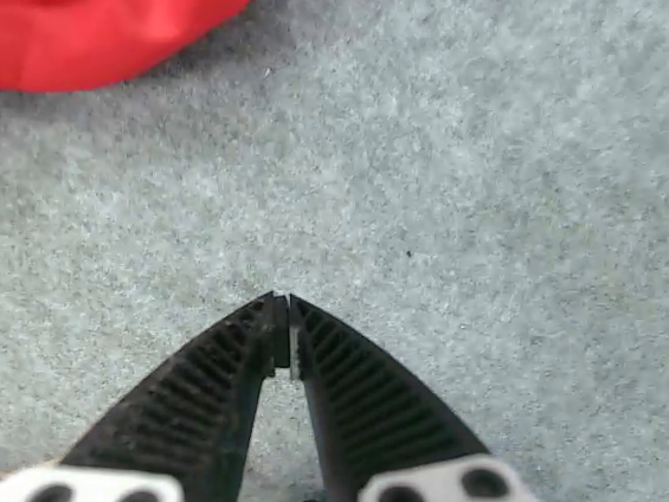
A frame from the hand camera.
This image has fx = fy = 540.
Which is further into the scene, pixel column 520, row 207 or pixel column 255, row 307? Return JSON.

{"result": "pixel column 520, row 207"}

So how far away from us is pixel column 284, row 450 in this picture, in inches? Return JSON.

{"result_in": 11.2}

Depth reading at pixel column 104, row 351, in inches? Return JSON.

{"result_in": 10.4}

For pixel column 621, row 109 and pixel column 276, row 491, whose distance to the camera is larger? Return JSON.

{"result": "pixel column 276, row 491"}

